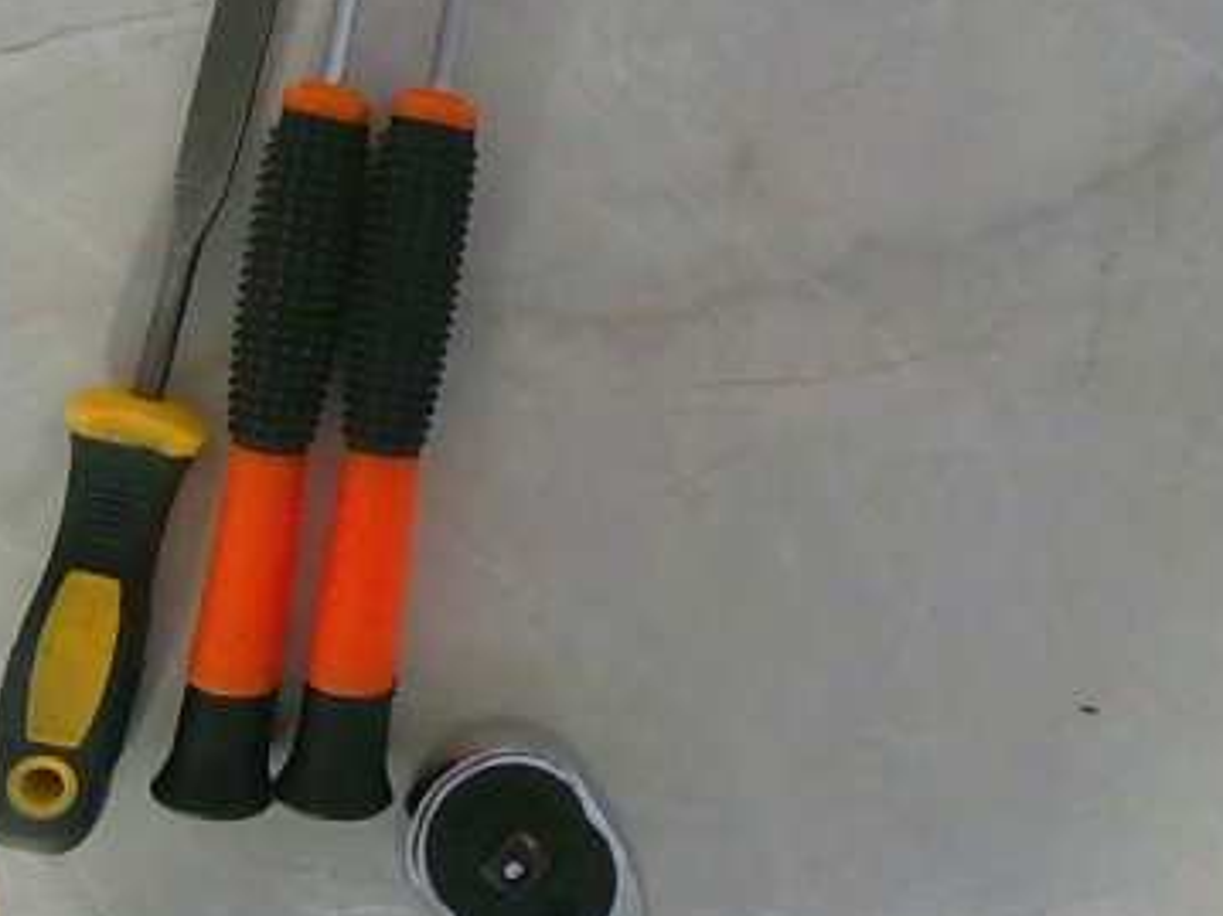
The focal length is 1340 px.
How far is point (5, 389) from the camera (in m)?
0.173
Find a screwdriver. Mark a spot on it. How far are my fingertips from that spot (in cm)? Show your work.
Where the fingertips would meet: pixel (656, 871), depth ≈ 9.3 cm
Screwdriver: pixel (403, 301), depth ≈ 16.8 cm
Ahead = object depth - fingertip depth = 16.8 - 9.3 = 7.5 cm
Right of the fingertips ≈ -3.1 cm
Down from the fingertips ≈ -4.3 cm
Distance = √(ahead² + right² + down²) = √(7.5² + (-3.1)² + (-4.3)²) = 9.2 cm
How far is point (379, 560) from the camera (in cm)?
17.3
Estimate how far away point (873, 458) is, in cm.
19.4
